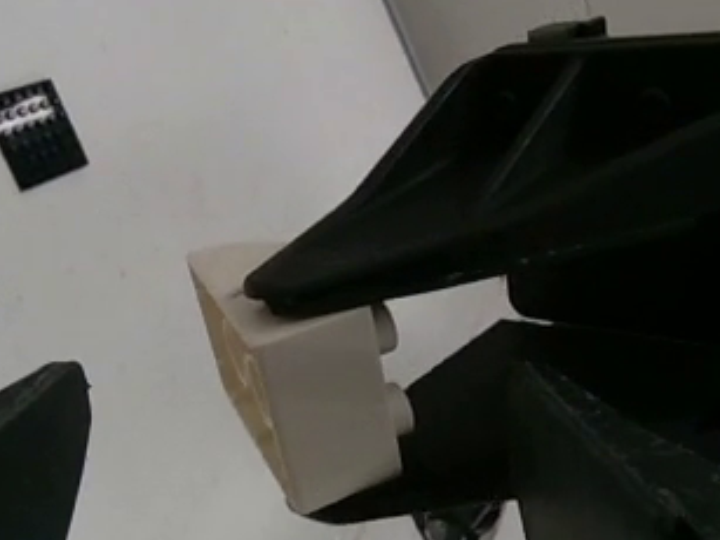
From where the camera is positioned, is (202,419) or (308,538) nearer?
(202,419)

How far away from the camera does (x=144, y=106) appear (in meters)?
0.525

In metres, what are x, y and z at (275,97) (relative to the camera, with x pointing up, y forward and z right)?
(0.120, 0.641, -0.059)

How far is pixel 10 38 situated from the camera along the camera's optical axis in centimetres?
45.3

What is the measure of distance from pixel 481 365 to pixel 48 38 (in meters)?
0.374

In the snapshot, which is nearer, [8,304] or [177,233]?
[8,304]

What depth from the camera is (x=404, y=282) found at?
0.456 feet

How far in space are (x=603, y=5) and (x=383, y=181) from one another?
29.17 inches

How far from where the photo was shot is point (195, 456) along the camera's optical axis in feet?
1.625

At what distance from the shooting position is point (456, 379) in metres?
0.177

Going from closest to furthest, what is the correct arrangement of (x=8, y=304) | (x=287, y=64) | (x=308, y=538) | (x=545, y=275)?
(x=545, y=275) → (x=8, y=304) → (x=308, y=538) → (x=287, y=64)

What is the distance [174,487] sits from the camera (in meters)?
0.477

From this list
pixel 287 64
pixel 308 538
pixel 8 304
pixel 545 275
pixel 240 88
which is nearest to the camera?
pixel 545 275

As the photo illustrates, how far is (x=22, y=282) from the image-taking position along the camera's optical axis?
0.425 metres

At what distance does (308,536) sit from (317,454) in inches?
17.34

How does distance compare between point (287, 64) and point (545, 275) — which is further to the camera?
point (287, 64)

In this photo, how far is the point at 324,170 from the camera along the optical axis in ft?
2.213

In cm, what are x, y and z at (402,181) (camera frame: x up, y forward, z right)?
(1.6, 16.7, 0.7)

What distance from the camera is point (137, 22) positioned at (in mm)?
535

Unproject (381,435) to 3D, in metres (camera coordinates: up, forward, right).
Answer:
(-0.026, 0.144, 0.003)

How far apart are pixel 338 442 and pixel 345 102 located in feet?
1.982

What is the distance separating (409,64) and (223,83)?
0.936 feet

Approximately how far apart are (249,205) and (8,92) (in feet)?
0.604
